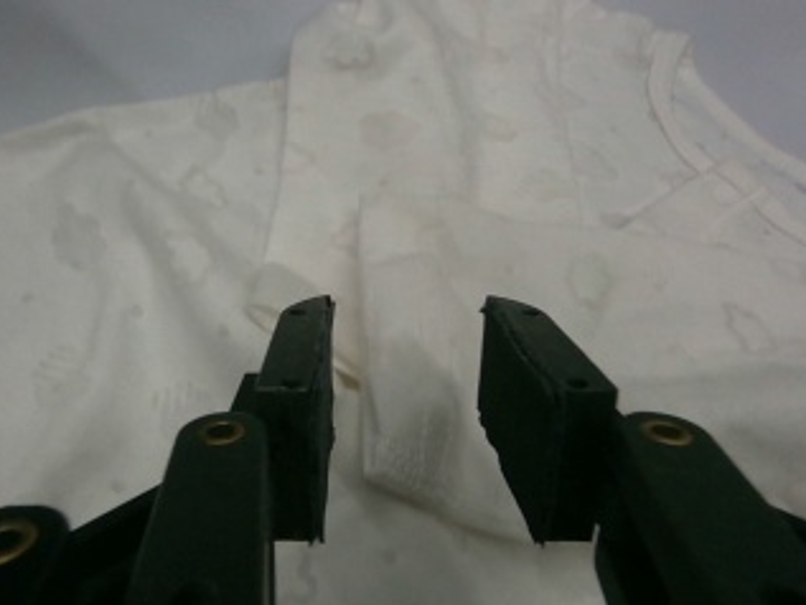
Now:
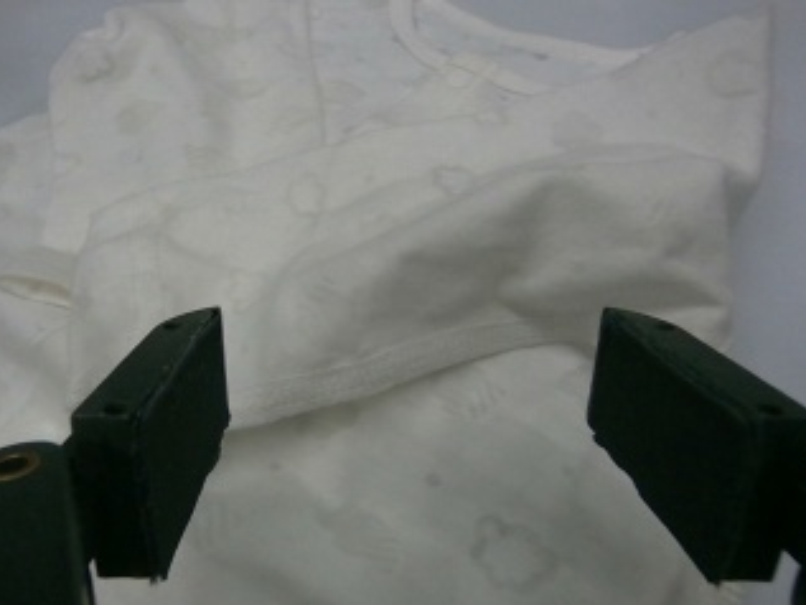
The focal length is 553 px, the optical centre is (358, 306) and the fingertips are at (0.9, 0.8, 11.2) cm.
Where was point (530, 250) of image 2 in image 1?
out of view
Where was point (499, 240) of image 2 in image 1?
out of view
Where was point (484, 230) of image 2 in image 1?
out of view
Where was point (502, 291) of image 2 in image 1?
[794, 490]
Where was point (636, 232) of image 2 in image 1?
out of view
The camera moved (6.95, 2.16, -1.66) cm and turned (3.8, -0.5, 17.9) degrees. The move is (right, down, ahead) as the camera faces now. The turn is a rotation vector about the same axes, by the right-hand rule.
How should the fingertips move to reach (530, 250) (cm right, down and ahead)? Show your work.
Match in image 1: out of view, so can't triangulate
Depth: about 13.3 cm
Right of the camera = (x - centre x) * depth / focal length = (530 - 358) * 13.3 / 553 = 4.1 cm
Down from the camera = (y - centre y) * depth / focal length = (250 - 306) * 13.3 / 553 = -1.3 cm
From the fingertips = (right, down, depth) - fingertips = (4.1, -1.3, 13.3) - (0.9, 0.8, 11.2) = (3.2, -2.1, 2.1) cm
Is that point where the fingertips would close? no
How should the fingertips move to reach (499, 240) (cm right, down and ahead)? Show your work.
Match in image 1: out of view, so can't triangulate
Depth: about 12.9 cm
Right of the camera = (x - centre x) * depth / focal length = (499 - 358) * 12.9 / 553 = 3.3 cm
Down from the camera = (y - centre y) * depth / focal length = (240 - 306) * 12.9 / 553 = -1.5 cm
From the fingertips = (right, down, depth) - fingertips = (3.3, -1.5, 12.9) - (0.9, 0.8, 11.2) = (2.4, -2.3, 1.7) cm
Is that point where the fingertips would close? no
